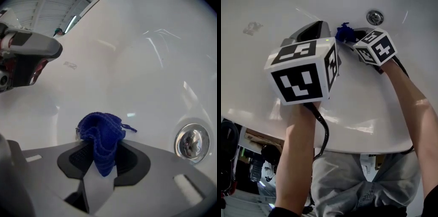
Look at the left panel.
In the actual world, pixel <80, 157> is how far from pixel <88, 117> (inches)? 2
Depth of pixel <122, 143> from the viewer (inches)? 3
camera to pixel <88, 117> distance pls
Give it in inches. 4
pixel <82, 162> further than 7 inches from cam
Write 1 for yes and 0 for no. 0
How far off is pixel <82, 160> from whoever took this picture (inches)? 3
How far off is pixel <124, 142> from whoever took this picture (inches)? 3
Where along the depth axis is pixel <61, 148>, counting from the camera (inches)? 2
